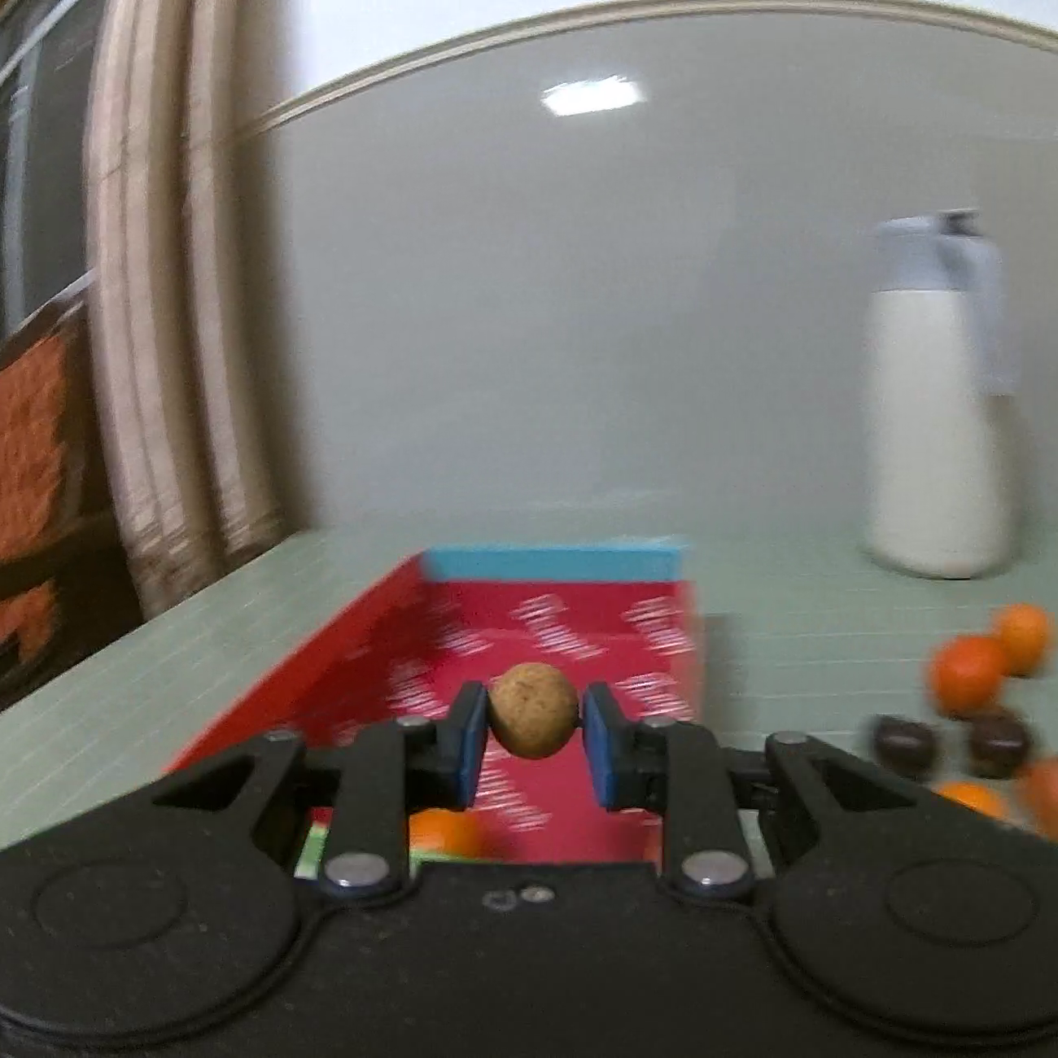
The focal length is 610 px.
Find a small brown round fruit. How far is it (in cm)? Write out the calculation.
Location: (533, 699)
Edge pixels: (533, 662), (533, 758)
Size in the image = 758 - 662 = 96 px
Real size ≈ 2.2 cm
Depth = focal length * real size / size in the image = 610 * 2.2 / 96 = 14.0 cm
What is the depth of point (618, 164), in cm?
48.0
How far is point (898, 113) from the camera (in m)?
0.378
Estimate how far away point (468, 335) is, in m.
0.576
